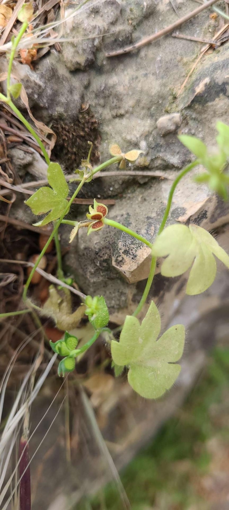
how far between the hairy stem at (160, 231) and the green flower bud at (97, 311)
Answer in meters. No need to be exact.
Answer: 0.02 metres
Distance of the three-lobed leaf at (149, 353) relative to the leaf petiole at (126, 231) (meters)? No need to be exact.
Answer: 0.03 metres
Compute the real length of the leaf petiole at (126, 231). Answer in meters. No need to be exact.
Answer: 0.01 metres
